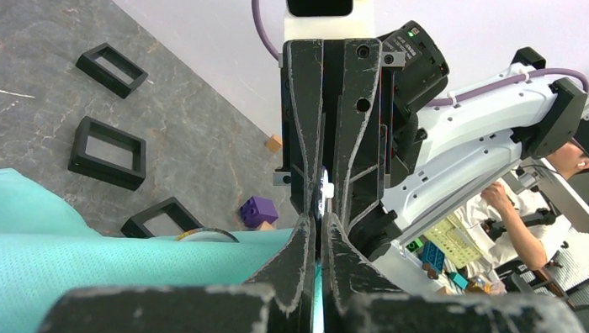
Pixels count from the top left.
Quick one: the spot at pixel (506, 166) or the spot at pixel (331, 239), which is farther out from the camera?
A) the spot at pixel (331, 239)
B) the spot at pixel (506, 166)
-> B
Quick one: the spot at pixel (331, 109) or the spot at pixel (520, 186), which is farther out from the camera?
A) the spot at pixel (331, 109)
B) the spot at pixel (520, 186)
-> B
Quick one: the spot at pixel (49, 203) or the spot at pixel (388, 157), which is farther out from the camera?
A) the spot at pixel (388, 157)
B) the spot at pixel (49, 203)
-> B
